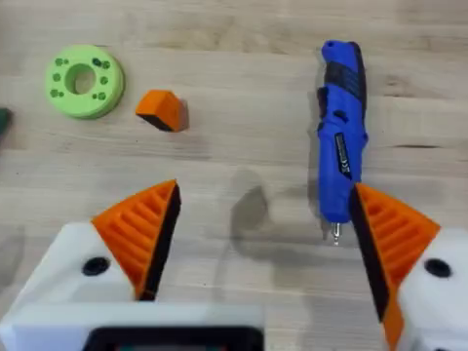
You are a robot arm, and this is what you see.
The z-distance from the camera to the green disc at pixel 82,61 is 422 millimeters.
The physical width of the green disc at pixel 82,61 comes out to 90 millimeters.
